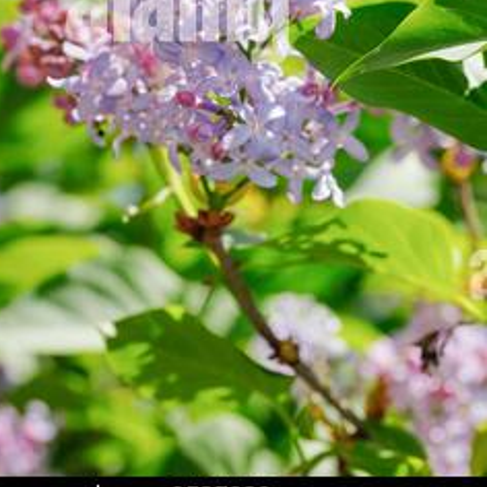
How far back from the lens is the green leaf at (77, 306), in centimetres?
Estimated at 63.5 cm.
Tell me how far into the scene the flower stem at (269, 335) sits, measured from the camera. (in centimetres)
Its depth is about 51.4 cm.
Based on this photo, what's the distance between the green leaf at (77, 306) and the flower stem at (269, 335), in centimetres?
Around 13.1 cm, point to point.
